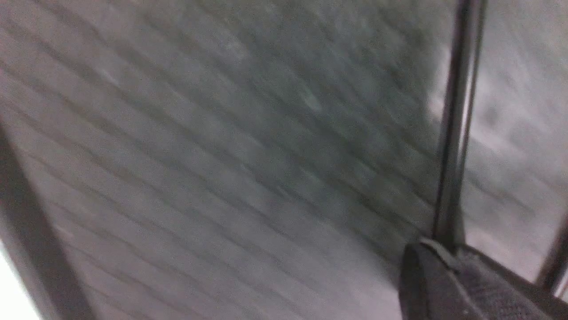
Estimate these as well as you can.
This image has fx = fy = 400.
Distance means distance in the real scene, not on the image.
distance between pixel (220, 194) and pixel (428, 255)	0.058 m
closer: pixel (323, 18) or pixel (226, 213)	pixel (323, 18)
pixel (168, 29) or pixel (31, 213) farther away	pixel (31, 213)
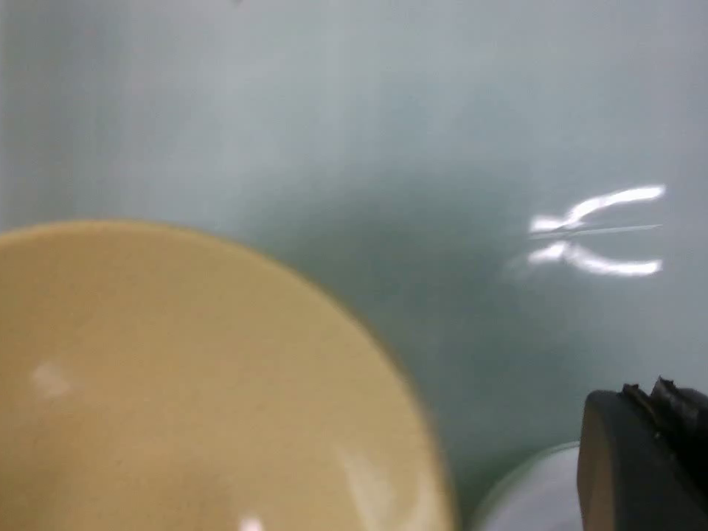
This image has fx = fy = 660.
distance between pixel (625, 502) and pixel (490, 35)	0.279 m
closer: pixel (625, 502) or pixel (568, 260)	pixel (625, 502)
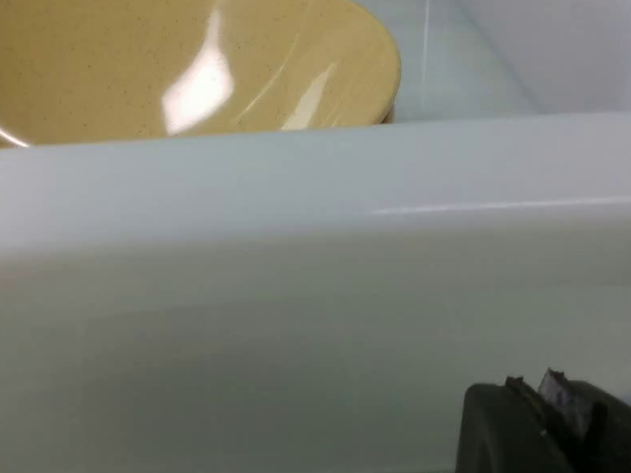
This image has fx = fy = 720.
distance between pixel (269, 340) and pixel (622, 30)	0.264 m
closer: pixel (196, 67) or pixel (208, 281)	pixel (208, 281)
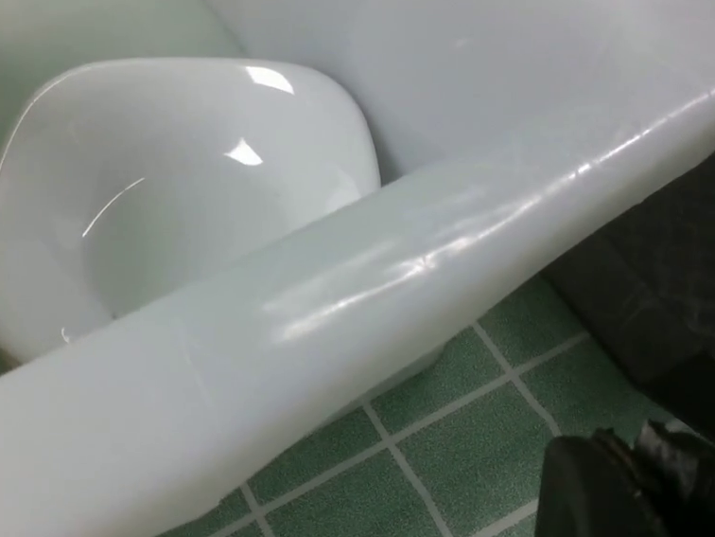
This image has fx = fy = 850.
distance between pixel (496, 292) and pixel (615, 448)	0.044 m
closer: pixel (615, 448) or pixel (275, 423)	pixel (615, 448)
